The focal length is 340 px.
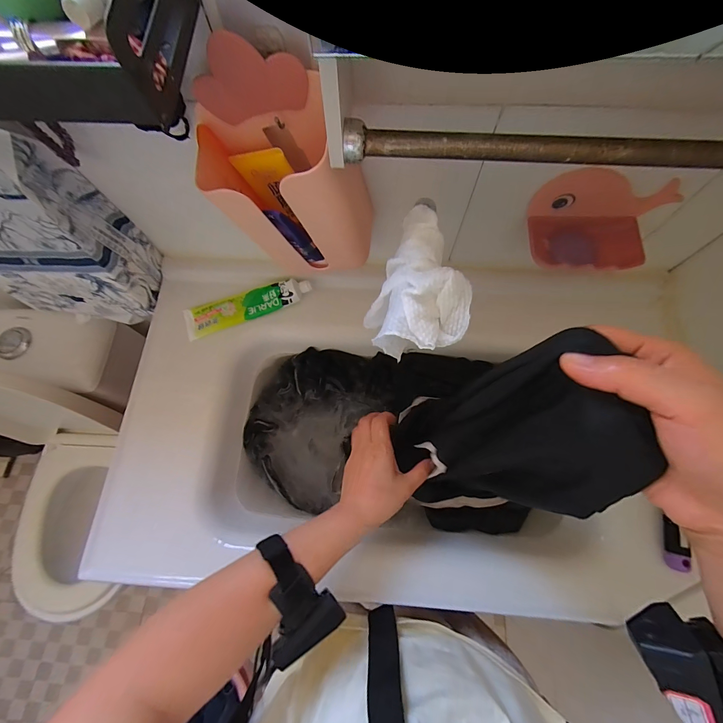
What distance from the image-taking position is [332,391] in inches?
22.06

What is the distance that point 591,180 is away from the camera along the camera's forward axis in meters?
0.386

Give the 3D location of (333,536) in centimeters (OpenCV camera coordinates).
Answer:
(-2.8, 17.3, 33.3)

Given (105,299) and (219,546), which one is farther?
(105,299)

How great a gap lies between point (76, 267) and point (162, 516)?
1.185ft

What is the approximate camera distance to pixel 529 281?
0.609m

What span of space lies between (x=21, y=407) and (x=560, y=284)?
1.220 metres

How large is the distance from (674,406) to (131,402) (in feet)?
1.955

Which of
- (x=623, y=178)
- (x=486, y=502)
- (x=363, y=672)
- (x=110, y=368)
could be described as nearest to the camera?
(x=363, y=672)

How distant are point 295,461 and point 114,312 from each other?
1.292ft

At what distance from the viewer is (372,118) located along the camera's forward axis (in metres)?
0.314

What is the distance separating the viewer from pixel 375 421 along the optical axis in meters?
0.426

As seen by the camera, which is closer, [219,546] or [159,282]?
[219,546]

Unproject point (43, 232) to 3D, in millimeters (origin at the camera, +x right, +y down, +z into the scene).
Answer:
(-394, -160, 418)

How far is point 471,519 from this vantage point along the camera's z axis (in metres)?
0.491

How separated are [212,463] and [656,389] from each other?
1.658ft

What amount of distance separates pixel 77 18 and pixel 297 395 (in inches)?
17.65

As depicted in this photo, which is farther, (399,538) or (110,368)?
(110,368)

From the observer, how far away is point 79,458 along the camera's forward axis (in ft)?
3.062

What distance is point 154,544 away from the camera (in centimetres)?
45.2

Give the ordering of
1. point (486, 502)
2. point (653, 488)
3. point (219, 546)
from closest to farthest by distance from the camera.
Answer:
point (653, 488) → point (219, 546) → point (486, 502)

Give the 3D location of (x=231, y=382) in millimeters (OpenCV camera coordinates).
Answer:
(-203, 33, 525)

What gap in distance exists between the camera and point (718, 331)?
1.477 feet
